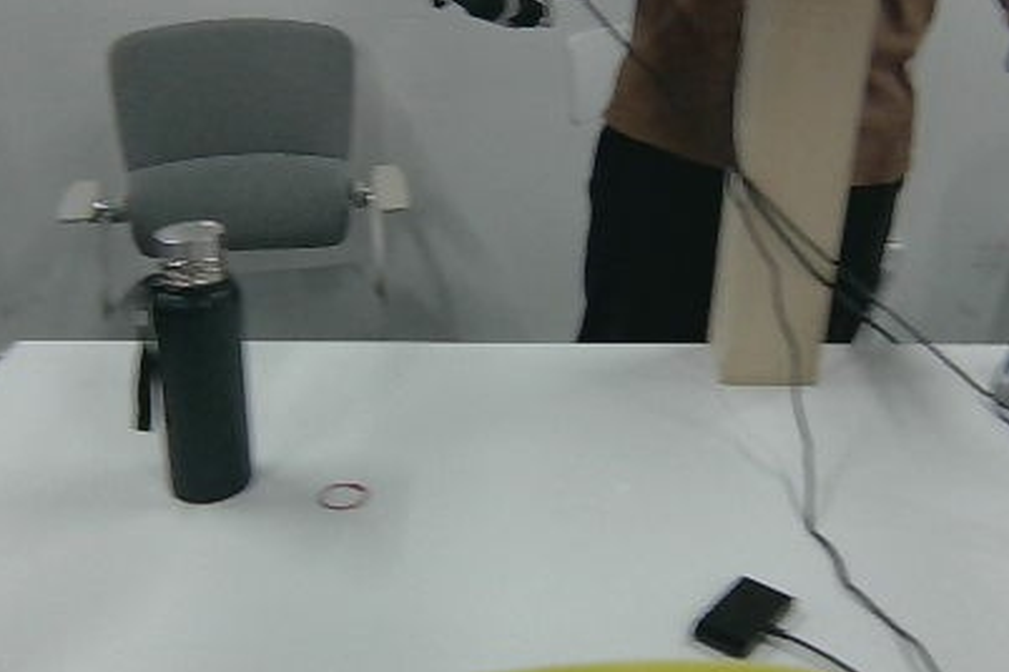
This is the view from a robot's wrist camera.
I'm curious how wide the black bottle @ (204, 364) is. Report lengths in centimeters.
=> approximately 5.9 centimeters
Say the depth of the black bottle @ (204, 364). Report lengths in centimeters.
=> approximately 82.9 centimeters
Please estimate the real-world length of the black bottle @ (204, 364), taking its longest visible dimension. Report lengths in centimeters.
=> approximately 20.5 centimeters
